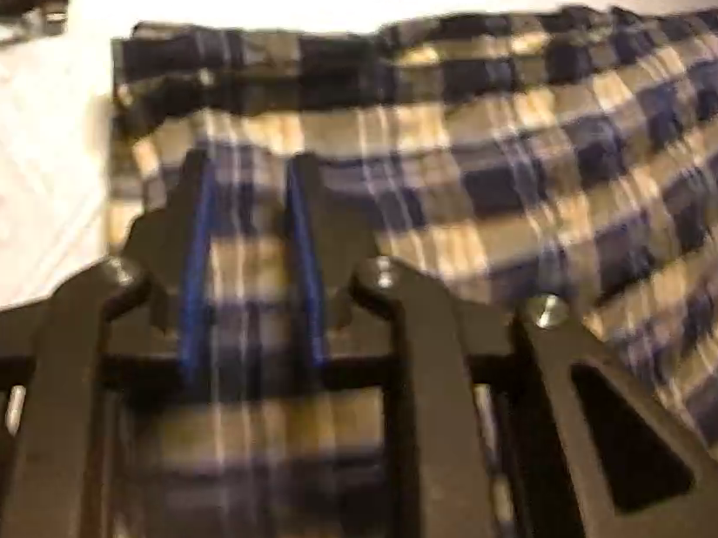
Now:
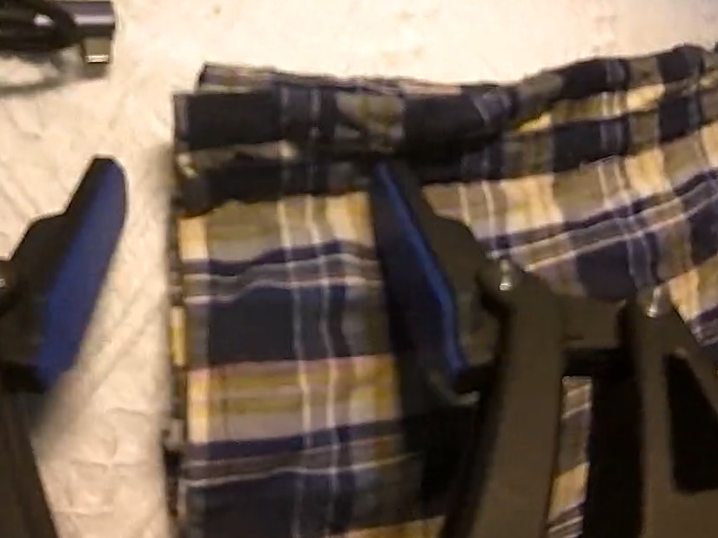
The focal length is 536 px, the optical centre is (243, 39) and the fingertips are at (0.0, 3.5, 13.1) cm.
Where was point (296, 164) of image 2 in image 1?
[215, 88]
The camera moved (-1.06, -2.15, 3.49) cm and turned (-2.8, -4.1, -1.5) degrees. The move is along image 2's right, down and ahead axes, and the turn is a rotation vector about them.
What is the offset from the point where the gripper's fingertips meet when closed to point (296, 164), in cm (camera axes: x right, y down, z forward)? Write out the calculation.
Match in image 1: (215, 88)
Lens distortion: small
Without the rotation = (215, 88) rotated by (2.8, 4.1, 1.5) degrees = (252, 61)
Disparity in y = 61 - 164 = -103 px
Pixels from centre = 61 - 39 = 22 px
Depth = (focal length * move down - pixels from centre * move ahead) / disparity = (536 * (-2.15) - 22 * 3.49) / (-103) = (-1152.4 - 76.78) / (-103) = -1229.18 / (-103) = 11.9 cm
Right of the camera = (x - centre x) * depth / focal length = (296 - 243) * 11.9 / 536 = 1.2 cm
Down from the camera = (y - centre y) * depth / focal length = (164 - 39) * 11.9 / 536 = 2.8 cm
Offset = (right, down, depth) - fingertips = (1.2, 2.8, 11.9) - (0.0, 3.5, 13.1) = (1.2, -0.7, -1.2) cm
Would the fingertips close on that exact spot? yes
